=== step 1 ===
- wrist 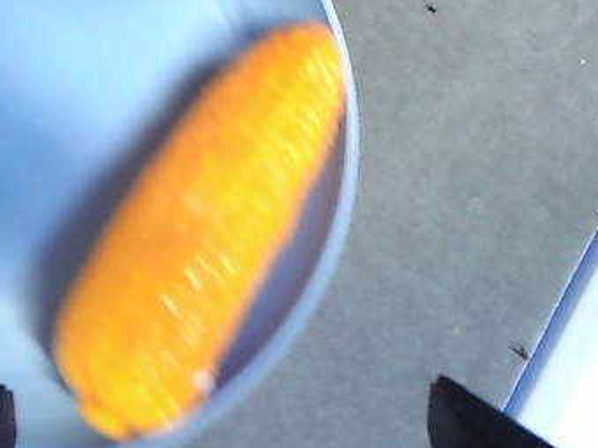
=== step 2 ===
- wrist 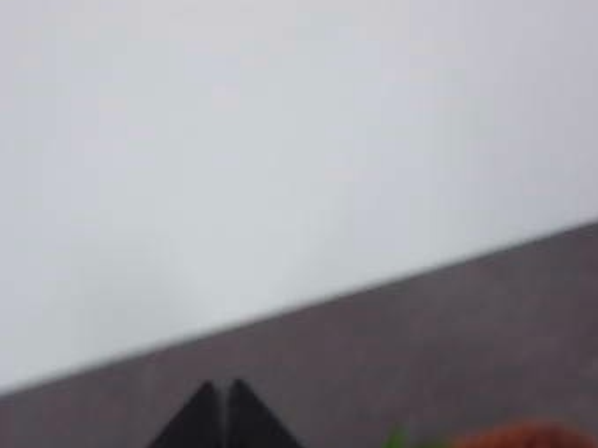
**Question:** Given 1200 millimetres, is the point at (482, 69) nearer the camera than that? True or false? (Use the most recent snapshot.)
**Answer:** True

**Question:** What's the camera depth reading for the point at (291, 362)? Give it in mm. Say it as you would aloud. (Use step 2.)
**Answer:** Seven hundred thirty-seven millimetres

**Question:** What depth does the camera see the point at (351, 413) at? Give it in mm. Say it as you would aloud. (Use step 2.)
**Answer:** Six hundred fifty-nine millimetres

